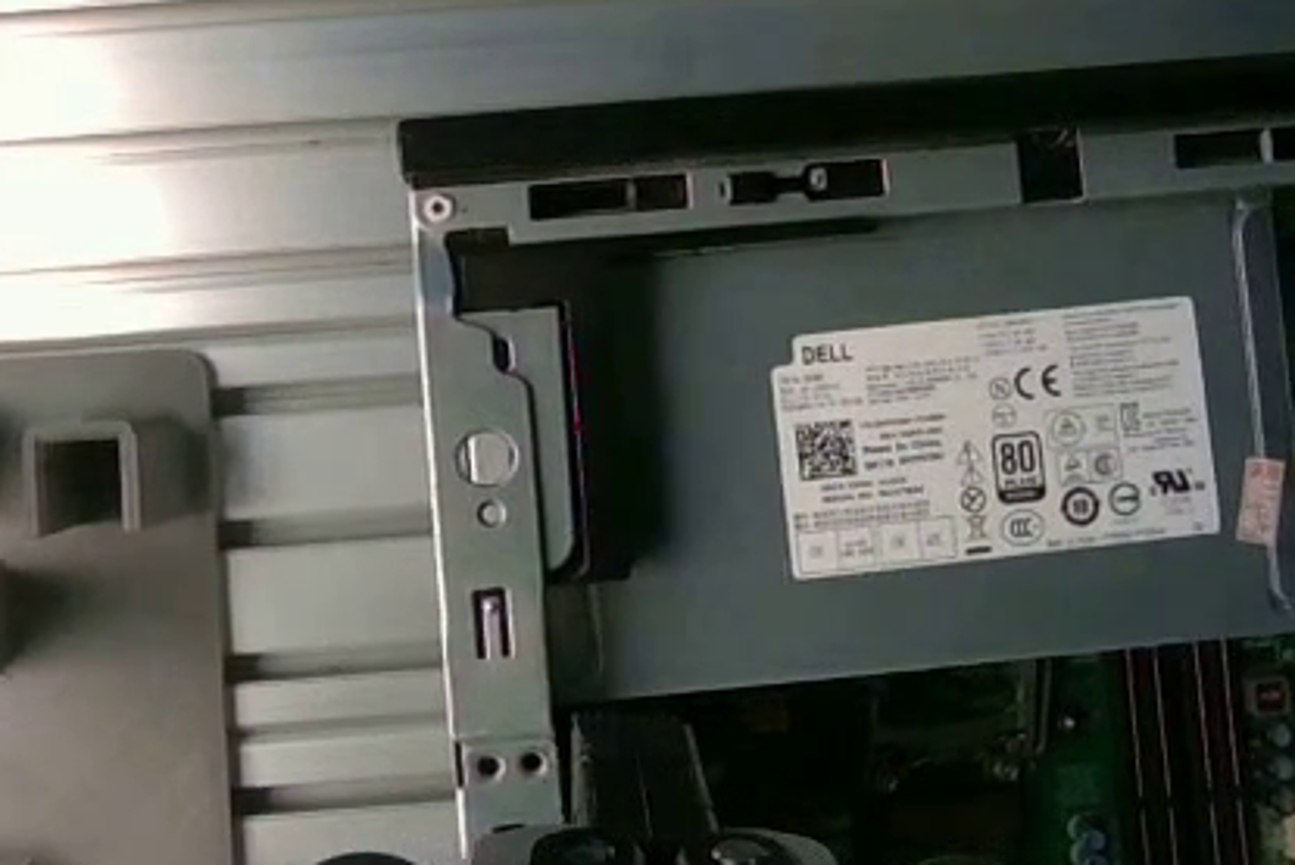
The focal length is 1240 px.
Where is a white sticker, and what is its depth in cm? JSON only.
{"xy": [1037, 432], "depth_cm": 21.8}
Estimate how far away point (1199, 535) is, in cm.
21.8
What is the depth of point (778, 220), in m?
0.208
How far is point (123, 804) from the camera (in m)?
0.360
